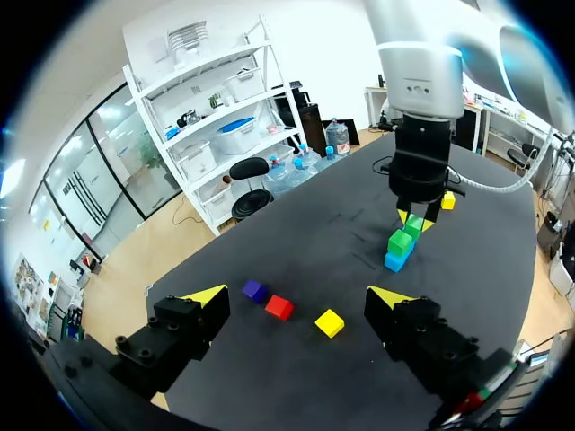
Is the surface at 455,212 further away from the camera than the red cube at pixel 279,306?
Yes.

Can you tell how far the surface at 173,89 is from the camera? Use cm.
113.4 cm.

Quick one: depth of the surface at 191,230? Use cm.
187.5 cm.

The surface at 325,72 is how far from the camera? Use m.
1.803 m.

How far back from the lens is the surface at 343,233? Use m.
0.382 m.

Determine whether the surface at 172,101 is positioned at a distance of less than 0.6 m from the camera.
No.

